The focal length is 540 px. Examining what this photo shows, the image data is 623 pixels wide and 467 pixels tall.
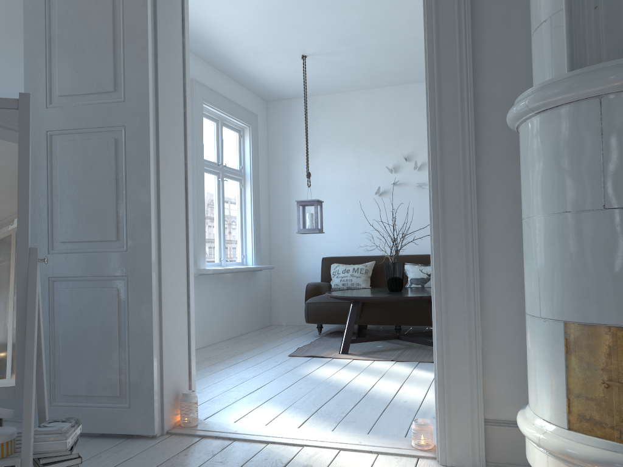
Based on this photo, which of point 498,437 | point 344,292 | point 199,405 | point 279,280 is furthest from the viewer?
point 279,280

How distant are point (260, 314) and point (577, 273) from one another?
5128 millimetres

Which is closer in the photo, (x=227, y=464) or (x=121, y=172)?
(x=227, y=464)

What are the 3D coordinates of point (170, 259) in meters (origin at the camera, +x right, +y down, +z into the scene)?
(-0.70, 0.08, 2.69)

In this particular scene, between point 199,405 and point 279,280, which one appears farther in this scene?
point 279,280

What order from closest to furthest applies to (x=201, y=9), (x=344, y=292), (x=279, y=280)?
(x=201, y=9) < (x=344, y=292) < (x=279, y=280)

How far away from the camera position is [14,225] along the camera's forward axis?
6.59 feet

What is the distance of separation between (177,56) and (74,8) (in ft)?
1.71

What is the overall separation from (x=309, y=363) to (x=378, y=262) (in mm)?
2094

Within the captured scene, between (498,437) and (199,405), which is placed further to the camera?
(199,405)

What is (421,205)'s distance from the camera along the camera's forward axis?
6.16 meters

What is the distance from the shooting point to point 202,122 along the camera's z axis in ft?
16.9

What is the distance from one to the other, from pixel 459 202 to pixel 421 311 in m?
3.19

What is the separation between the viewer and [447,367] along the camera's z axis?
213 cm

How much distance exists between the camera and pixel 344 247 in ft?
21.2

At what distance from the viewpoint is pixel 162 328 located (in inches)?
103

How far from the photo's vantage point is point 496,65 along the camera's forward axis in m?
2.14

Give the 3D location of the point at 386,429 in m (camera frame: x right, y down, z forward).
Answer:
(0.36, 0.89, 2.59)

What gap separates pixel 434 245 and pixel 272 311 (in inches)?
187

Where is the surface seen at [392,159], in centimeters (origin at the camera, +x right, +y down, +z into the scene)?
(95, -98, 628)

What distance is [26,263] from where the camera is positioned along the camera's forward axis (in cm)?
199

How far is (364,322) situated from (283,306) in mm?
1592

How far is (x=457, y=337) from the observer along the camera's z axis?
6.95 ft
